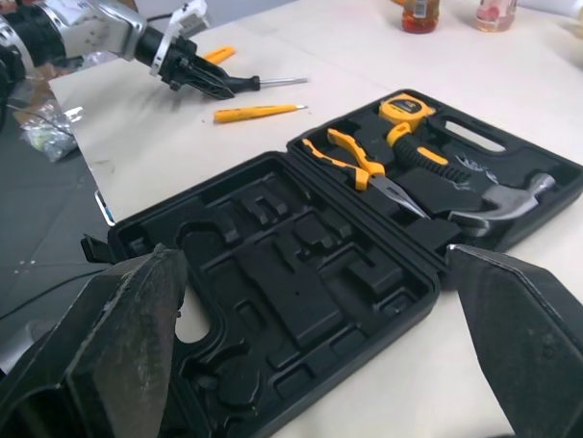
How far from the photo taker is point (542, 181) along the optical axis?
333mm

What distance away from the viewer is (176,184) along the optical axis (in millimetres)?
429

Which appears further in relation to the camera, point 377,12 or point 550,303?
point 377,12

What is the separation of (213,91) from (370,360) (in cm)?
43.0

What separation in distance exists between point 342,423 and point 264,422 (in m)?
0.05

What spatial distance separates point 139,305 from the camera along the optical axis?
0.07 metres

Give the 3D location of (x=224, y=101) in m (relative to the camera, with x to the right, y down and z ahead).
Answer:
(-0.097, -0.171, 0.551)

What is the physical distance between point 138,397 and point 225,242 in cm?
27.4

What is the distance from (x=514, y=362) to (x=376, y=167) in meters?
0.31

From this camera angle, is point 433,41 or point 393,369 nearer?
point 393,369

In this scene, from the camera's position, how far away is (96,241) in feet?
1.05

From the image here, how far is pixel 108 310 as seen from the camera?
0.207 feet

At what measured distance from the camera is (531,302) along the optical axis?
67 millimetres

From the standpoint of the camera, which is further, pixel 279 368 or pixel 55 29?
pixel 55 29

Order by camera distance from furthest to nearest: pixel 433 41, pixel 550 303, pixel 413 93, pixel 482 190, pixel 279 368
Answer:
1. pixel 433 41
2. pixel 413 93
3. pixel 482 190
4. pixel 279 368
5. pixel 550 303

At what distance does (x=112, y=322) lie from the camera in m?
0.06

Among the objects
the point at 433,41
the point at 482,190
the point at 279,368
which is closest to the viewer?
the point at 279,368

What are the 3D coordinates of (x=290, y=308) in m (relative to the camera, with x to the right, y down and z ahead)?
(-0.001, 0.066, 0.280)

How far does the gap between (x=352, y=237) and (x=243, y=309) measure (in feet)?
0.35

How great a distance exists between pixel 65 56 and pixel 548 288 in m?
0.54

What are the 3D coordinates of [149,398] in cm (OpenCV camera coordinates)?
(-2.6, 3.3, 7.0)

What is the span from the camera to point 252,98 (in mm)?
551

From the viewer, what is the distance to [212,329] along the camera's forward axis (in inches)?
10.77
